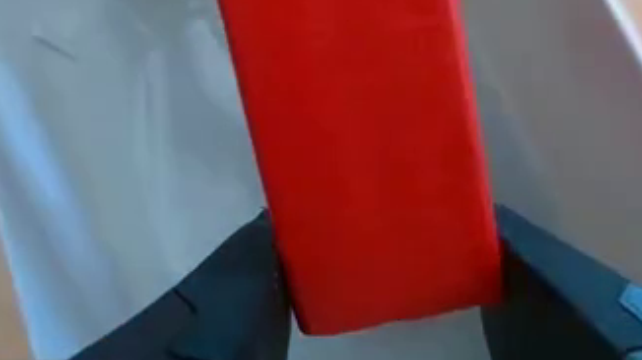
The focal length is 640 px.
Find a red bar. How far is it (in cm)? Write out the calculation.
Location: (349, 85)
Edge pixels: (247, 117), (469, 71)
Size in pixels = √((469 - 247)² + (117 - 71)²) = 227 px
Real size ≈ 2.8 cm
Distance = focal length × real size / size in pixels = 640 × 2.8 / 227 = 7.9 cm
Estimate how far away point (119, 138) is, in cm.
20.7
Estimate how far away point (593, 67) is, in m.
0.13
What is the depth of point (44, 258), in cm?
15.8
